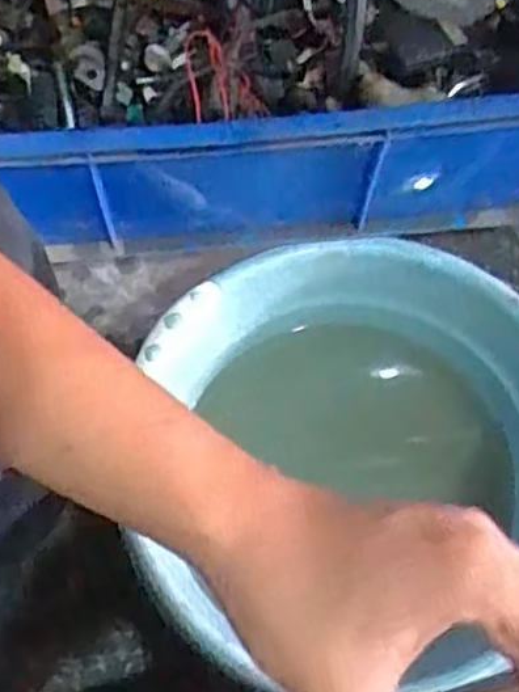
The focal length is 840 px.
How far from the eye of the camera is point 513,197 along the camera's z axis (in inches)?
27.33

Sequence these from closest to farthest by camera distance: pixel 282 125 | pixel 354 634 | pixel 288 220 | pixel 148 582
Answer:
pixel 354 634
pixel 282 125
pixel 148 582
pixel 288 220

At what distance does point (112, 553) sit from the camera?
77.0 centimetres

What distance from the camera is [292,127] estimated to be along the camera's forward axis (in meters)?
0.564

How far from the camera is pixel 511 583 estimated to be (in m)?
0.250

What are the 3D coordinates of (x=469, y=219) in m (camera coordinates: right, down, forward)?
(0.174, -0.104, 0.706)

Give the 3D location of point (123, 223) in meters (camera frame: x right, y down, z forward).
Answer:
(-0.107, -0.097, 0.668)

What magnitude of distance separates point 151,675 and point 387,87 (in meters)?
0.537

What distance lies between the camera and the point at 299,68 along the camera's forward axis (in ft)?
2.103

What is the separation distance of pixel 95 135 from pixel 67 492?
12.56 inches

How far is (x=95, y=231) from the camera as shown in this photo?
676 mm

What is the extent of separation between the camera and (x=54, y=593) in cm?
76.9

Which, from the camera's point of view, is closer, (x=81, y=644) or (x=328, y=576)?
(x=328, y=576)

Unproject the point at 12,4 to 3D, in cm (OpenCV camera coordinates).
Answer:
(-22.3, -30.7, 76.5)

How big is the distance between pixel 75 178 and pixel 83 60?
172mm

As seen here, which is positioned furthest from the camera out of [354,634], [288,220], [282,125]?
[288,220]

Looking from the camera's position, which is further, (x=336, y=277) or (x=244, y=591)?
(x=336, y=277)

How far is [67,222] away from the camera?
0.659 metres

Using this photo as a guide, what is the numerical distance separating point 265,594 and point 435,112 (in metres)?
0.395

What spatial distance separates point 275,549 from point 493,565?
66mm

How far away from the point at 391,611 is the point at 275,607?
3.5 centimetres

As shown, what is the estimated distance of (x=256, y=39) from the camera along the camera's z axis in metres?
0.636
